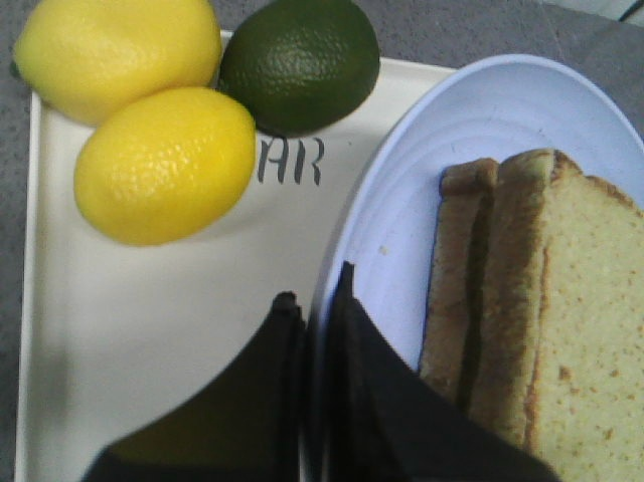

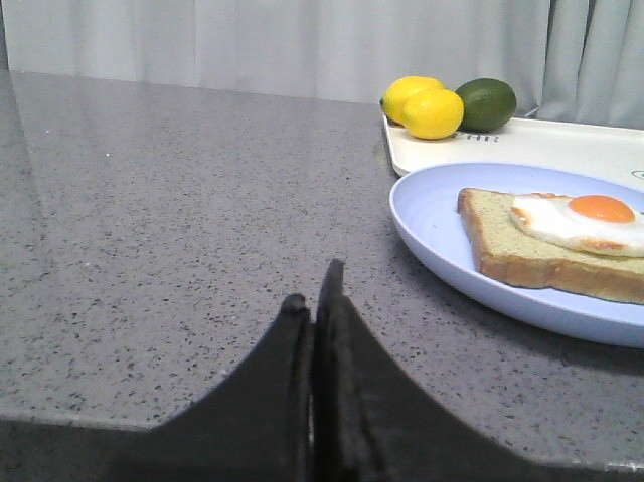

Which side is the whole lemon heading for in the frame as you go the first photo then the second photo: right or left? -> right
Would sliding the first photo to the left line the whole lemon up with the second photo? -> no
